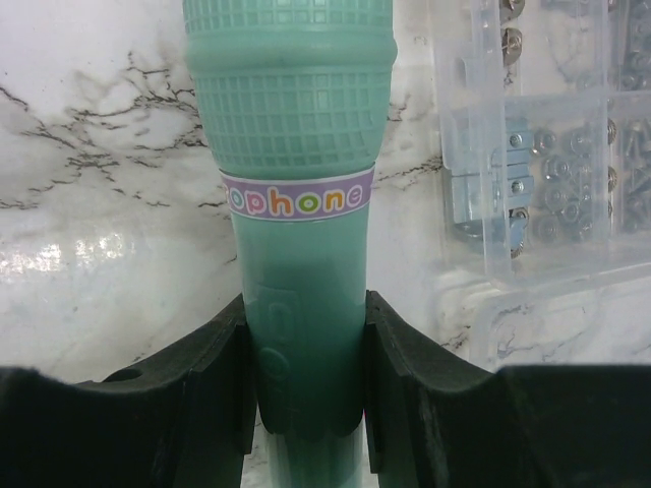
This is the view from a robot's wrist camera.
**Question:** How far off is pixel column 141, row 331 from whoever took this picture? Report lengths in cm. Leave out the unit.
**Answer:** 14.4

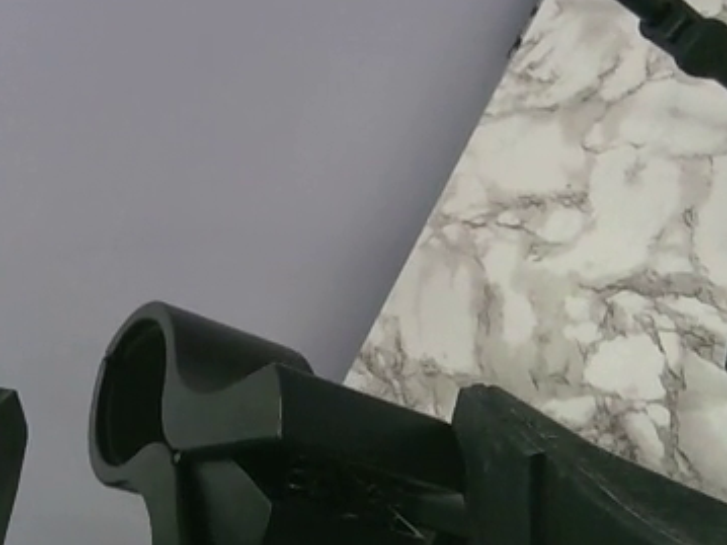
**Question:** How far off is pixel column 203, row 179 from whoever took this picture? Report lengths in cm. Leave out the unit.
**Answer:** 66.7

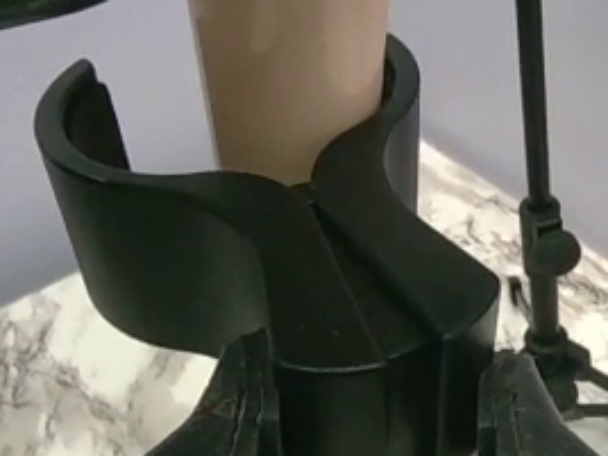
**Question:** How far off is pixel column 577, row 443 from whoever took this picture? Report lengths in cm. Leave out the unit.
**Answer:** 9.6

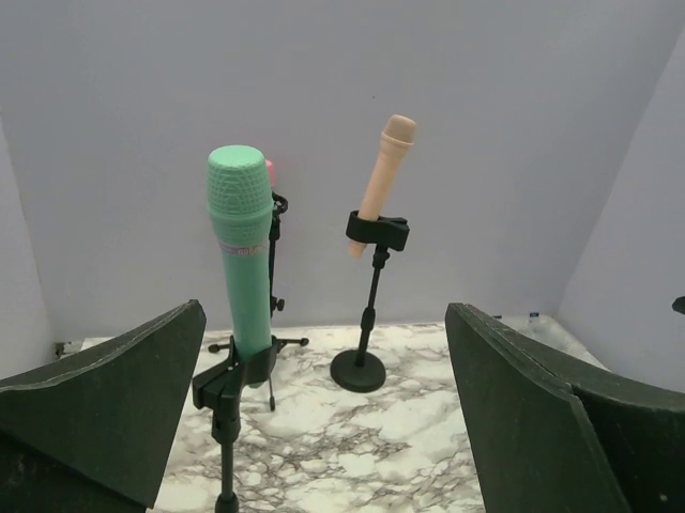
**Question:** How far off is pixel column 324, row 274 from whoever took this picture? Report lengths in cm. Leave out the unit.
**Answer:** 89.5

